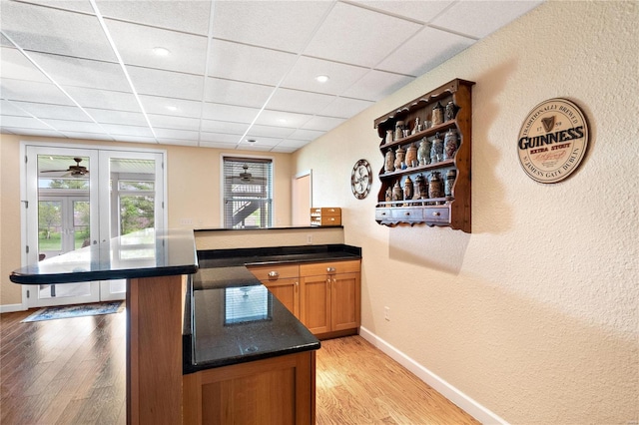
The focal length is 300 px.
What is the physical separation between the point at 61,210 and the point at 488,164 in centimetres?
551

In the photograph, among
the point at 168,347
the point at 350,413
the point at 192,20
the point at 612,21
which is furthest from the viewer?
the point at 350,413

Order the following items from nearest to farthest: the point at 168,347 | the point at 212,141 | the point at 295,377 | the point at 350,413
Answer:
the point at 168,347 → the point at 295,377 → the point at 350,413 → the point at 212,141

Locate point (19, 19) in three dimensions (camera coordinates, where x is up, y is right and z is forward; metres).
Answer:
(1.10, -1.71, 1.73)

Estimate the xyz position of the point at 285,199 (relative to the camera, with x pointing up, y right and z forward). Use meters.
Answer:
(0.25, -0.65, 5.69)

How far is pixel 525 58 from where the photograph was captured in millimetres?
1711

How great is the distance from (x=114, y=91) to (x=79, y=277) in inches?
107

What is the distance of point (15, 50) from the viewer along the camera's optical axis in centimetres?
206

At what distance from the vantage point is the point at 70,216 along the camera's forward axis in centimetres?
451

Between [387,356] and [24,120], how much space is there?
15.9 ft

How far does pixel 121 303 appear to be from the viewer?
15.2 feet

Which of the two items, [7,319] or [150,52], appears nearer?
[150,52]

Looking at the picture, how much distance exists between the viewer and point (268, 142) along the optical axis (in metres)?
4.76

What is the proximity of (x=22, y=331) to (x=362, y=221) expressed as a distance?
4139 millimetres

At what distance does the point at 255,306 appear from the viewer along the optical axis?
1583 millimetres

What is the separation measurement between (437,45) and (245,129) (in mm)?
2651

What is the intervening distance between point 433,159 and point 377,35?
919mm

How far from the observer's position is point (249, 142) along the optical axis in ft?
15.6

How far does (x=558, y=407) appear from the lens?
1.54 m

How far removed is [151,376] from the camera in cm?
85

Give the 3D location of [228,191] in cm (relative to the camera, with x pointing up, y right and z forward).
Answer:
(38, -161, 535)

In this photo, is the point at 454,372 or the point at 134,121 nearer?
the point at 454,372

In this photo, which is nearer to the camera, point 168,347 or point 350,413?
point 168,347
